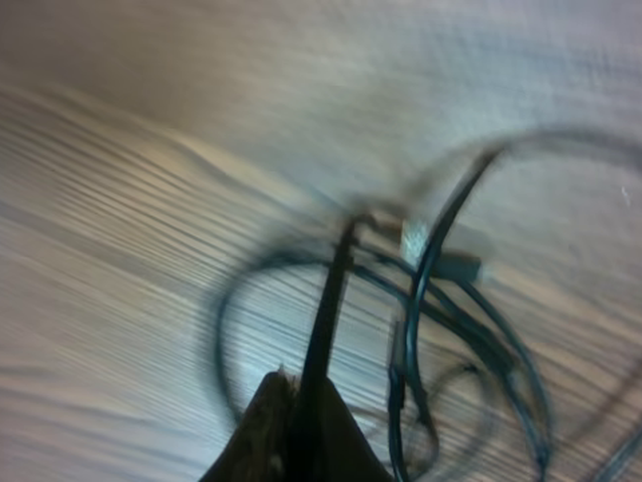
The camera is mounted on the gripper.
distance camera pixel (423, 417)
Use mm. It's roughly 225 millimeters from the lens.
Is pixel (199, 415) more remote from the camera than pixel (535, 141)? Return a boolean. true
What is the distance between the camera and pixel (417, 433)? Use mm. I'd estimate 228 millimeters.
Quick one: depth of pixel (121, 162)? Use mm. 220 millimeters from the camera.
